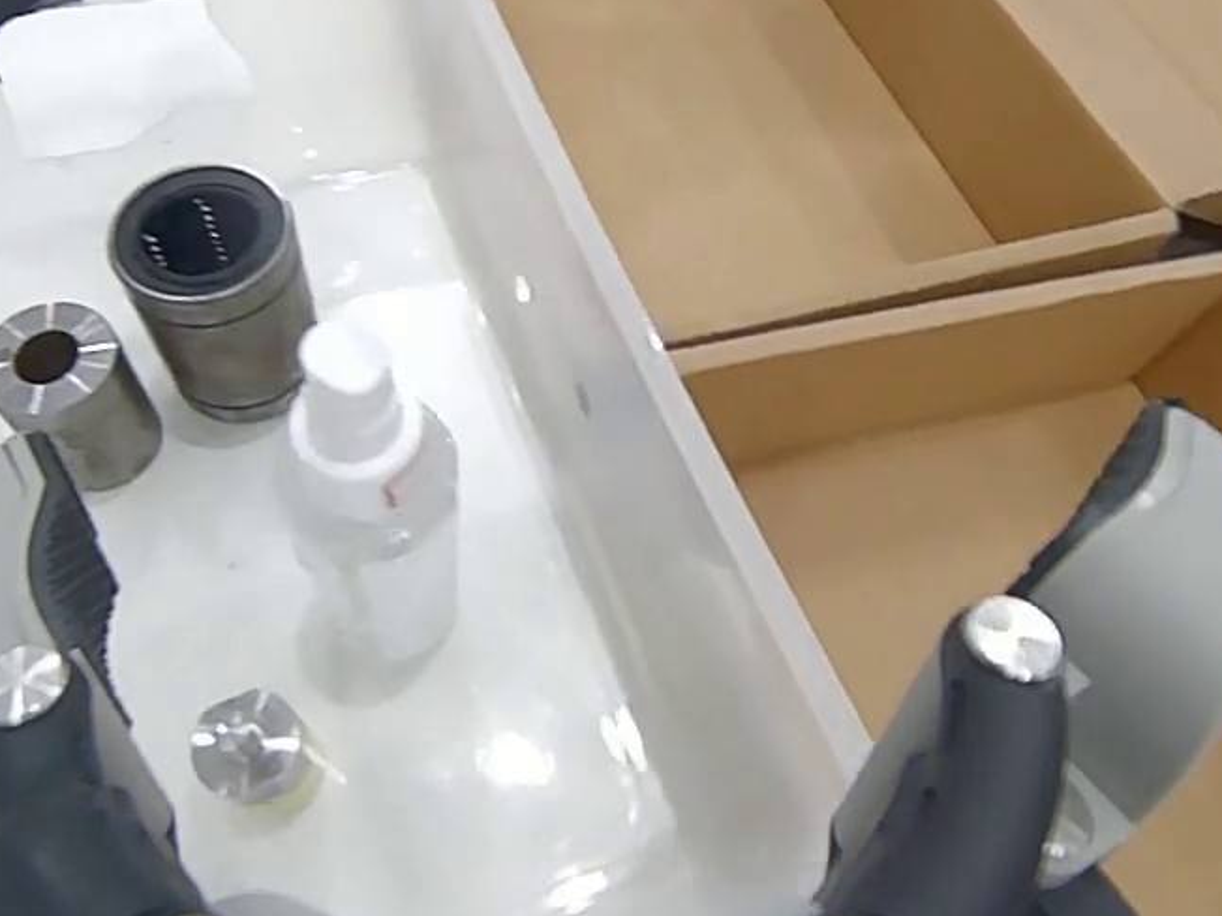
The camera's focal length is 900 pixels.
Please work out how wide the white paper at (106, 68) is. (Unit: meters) 0.046m.
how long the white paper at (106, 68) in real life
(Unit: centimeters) 7.1cm.
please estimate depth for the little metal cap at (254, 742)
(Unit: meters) 0.205m.
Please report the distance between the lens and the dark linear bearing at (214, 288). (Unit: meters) 0.243m.
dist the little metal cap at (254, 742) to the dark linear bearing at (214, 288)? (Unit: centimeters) 11.7cm.
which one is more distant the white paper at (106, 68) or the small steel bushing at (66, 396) The white paper.
